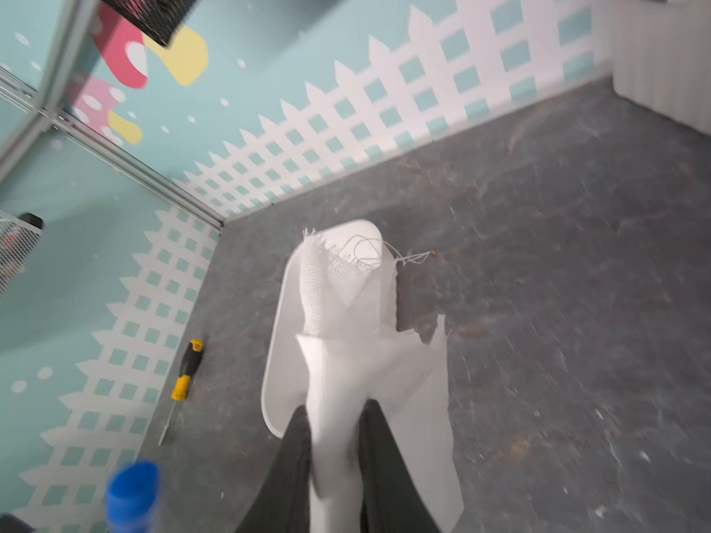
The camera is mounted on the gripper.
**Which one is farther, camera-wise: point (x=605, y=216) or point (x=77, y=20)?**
point (x=77, y=20)

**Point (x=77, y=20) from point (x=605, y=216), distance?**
28.1 inches

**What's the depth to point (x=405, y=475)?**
2.7 inches

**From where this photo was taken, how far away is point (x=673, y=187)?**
11.2 inches

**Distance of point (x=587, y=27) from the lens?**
14.6 inches

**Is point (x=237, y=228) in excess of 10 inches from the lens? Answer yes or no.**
yes

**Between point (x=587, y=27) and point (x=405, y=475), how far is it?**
20.0 inches

